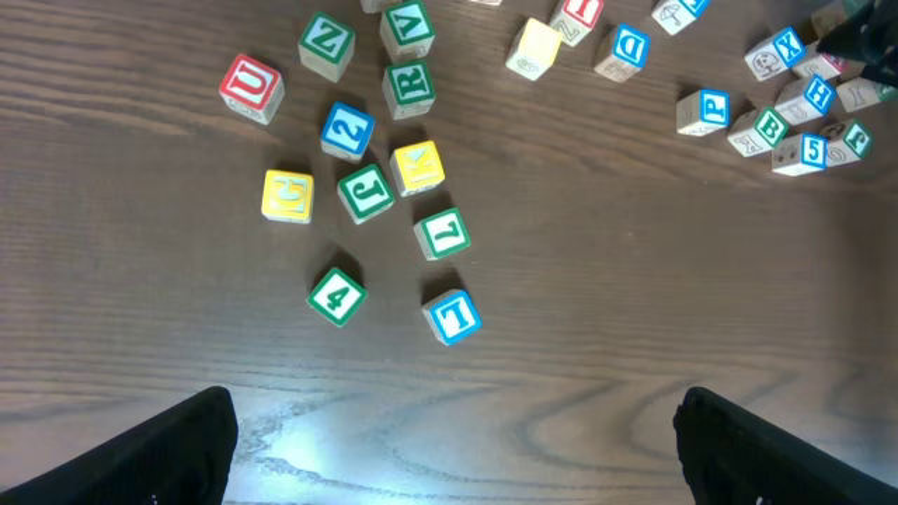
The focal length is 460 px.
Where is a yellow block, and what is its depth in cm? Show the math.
Pixel: (288, 194)
Opposite edges: (285, 221), (291, 172)
Span in pixels = sqrt((291 - 285)**2 + (221 - 172)**2) = 49 px
Actual span ~ 3.3 cm
Depth = focal length * actual span / span in pixels = 460 * 3.3 / 49 = 31.0 cm
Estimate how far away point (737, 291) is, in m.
0.425
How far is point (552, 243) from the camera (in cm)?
38.1
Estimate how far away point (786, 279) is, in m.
0.440
